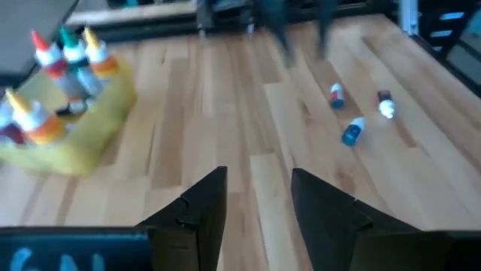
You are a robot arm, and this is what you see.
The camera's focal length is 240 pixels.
During a right-to-left gripper sweep in the camera's view, is the tiny dark food coloring bottle seen at (x=349, y=138) reached before or after the gripper's present spot?
[A] before
[B] after
A
To slide the yellow tray seen at (x=69, y=157) away from the centre of the photo, which side of it should you push on, left or right?
[A] right
[B] left
A
With the gripper at the image centre, which of its sides is more likely to bump the yellow tray seen at (x=69, y=157), left or right?
[A] right
[B] left
B
Suppose someone nudged the tiny dark food coloring bottle seen at (x=349, y=138) closer to the gripper. In the camera's view, would it shift right or left?
[A] left
[B] right
A
